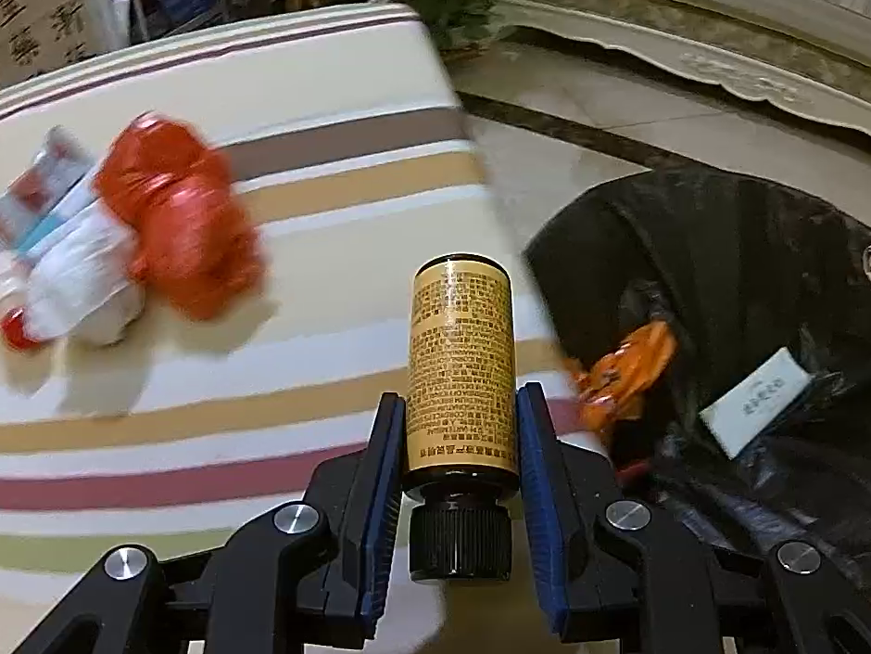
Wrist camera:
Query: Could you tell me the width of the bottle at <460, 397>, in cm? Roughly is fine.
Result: 2
